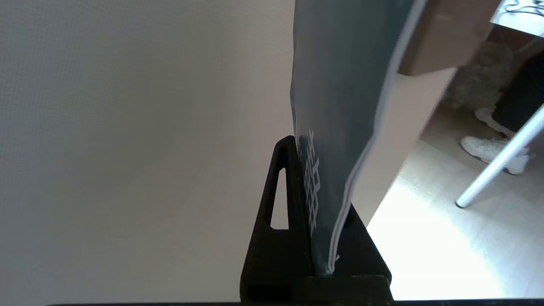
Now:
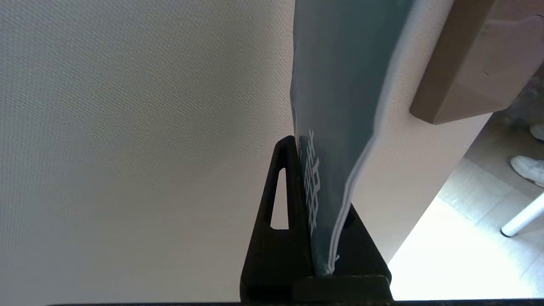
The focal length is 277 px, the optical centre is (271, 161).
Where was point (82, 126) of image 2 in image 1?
[109, 56]
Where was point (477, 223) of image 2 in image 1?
[435, 198]
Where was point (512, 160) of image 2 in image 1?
[462, 141]
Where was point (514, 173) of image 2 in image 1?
[463, 151]
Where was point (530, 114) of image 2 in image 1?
[474, 99]
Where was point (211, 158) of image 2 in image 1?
[224, 101]
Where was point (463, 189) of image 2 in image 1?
[422, 169]
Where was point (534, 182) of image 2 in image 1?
[480, 158]
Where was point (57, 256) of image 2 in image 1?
[66, 209]
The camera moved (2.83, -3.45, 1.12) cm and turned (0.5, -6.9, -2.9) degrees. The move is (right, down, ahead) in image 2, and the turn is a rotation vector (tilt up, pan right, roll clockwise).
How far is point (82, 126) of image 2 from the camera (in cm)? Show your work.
In image 1: (109, 56)
Lens distortion: small
Corrected for the turn = (109, 56) rotated by (-0.5, 6.9, 2.9) degrees = (156, 58)
Shift in x = 156 − 82 = 74 px
Pixels from centre = 156 − 271 = -115 px
Depth = (focal length × move right − pixels from centre × move ahead) ÷ shift = (277 × 2.83 − (-115) × 1.12) ÷ 74 = (783.91 − (-128.8)) ÷ 74 = 912.71 ÷ 74 = 12.3 cm
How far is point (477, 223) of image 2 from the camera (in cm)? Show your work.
In image 1: (435, 198)
Lens distortion: small
Corrected for the turn = (435, 198) rotated by (-0.5, 6.9, 2.9) degrees = (482, 214)
Shift in y = 214 − 223 = -9 px, too small to triangulate
Depth by eye ≈ 110.4 cm
